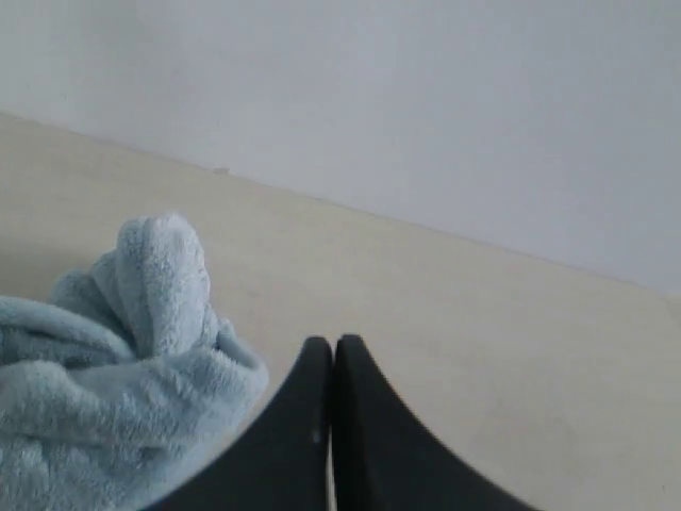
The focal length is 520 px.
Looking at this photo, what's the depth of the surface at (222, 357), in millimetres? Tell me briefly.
I'd estimate 237 mm.
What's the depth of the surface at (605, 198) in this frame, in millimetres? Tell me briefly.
Roughly 621 mm from the viewpoint.
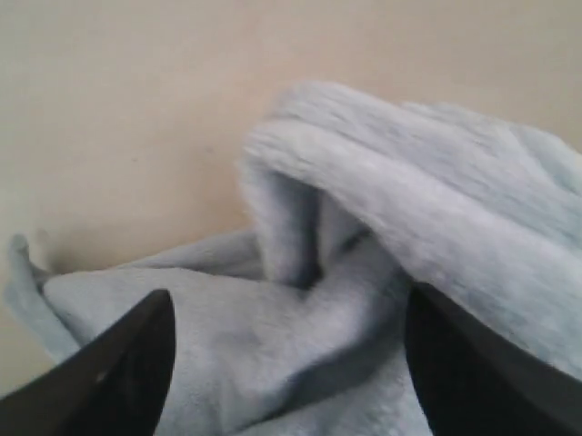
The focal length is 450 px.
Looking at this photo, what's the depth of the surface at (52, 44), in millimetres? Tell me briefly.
I'd estimate 347 mm.
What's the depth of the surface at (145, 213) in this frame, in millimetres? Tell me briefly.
Roughly 314 mm from the viewpoint.
